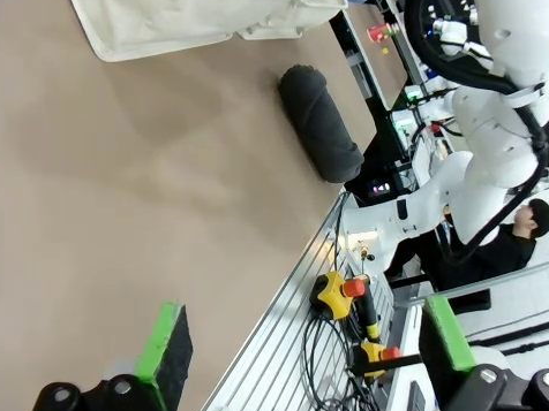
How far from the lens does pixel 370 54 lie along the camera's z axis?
2018 mm

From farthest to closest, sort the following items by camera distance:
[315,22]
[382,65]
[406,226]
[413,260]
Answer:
[413,260], [382,65], [406,226], [315,22]

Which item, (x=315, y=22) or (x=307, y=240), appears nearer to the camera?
(x=307, y=240)

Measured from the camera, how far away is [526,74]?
368 millimetres

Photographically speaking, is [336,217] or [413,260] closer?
[336,217]

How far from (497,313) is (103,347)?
3.188 m

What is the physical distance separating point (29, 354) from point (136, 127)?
236 mm

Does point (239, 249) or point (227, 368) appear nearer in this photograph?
point (227, 368)

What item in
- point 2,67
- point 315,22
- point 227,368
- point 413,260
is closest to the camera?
point 2,67

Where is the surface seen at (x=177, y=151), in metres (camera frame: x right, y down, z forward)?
(-0.104, -0.057, 0.434)

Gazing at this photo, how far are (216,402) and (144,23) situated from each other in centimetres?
49.4

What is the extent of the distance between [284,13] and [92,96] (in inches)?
14.30

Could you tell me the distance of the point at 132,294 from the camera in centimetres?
33.3

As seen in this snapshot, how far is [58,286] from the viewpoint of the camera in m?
0.277

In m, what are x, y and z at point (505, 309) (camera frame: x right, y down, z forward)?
(1.763, 0.813, 2.809)

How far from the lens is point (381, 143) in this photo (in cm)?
203.6

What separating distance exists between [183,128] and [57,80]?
16.3 centimetres

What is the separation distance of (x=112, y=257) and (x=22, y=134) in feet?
0.406

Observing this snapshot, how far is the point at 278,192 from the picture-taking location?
1.930ft

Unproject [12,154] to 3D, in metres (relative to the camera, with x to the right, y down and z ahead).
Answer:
(-0.197, -0.036, 0.270)

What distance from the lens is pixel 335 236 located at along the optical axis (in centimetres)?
104.7

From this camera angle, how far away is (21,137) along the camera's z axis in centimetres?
27.9

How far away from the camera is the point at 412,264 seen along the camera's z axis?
2.585 meters
